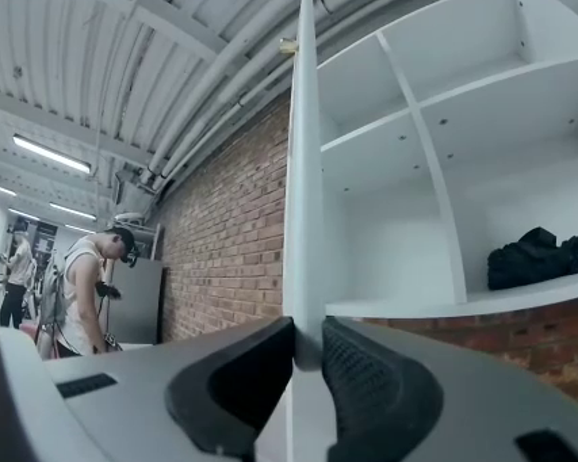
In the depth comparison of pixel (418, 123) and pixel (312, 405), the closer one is pixel (418, 123).
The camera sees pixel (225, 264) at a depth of 119.7 cm.
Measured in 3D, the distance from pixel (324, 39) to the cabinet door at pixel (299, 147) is 122.8 cm.
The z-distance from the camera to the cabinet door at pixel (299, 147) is 12.8 cm.
